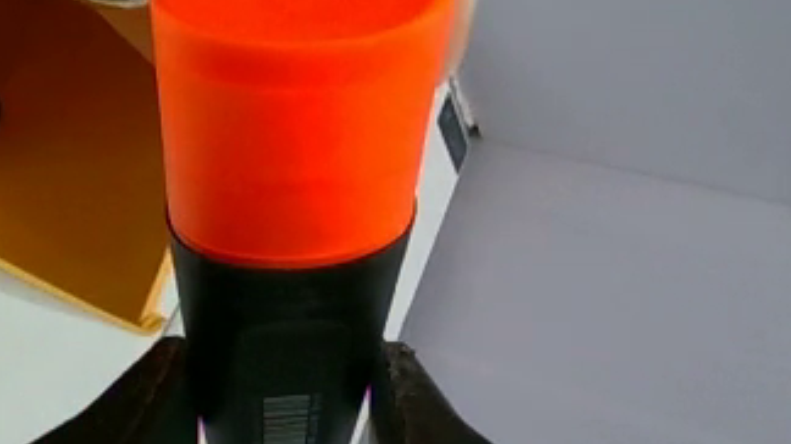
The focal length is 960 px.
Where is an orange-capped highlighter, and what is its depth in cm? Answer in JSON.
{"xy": [301, 35], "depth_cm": 8.4}
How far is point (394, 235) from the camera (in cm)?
10.7
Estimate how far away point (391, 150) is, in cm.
9.5
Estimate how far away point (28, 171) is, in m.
0.26
